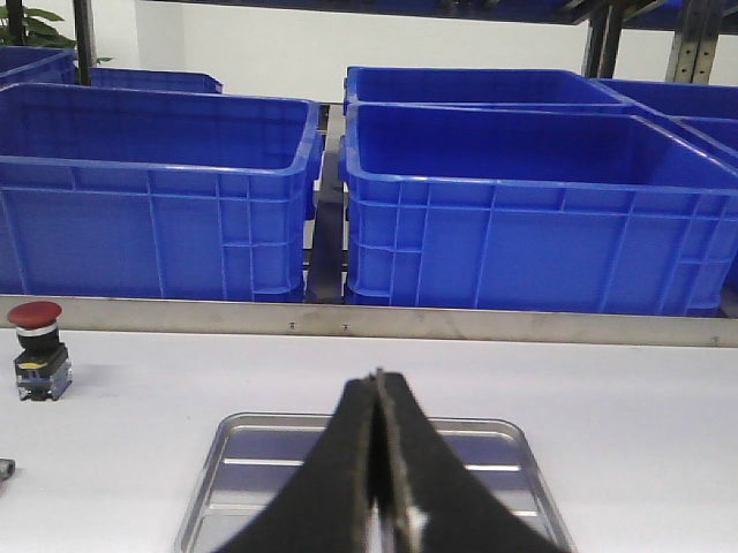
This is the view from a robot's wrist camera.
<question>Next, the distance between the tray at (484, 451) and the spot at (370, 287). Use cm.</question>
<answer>22.4</answer>
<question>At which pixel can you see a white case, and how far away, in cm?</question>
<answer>not in view</answer>
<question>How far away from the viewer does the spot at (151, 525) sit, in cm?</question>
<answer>35.7</answer>
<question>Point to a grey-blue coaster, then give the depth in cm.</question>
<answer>not in the image</answer>
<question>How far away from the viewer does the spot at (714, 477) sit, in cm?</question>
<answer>42.8</answer>
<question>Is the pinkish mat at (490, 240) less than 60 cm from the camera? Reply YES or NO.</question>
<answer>can't see any pinkish mat</answer>
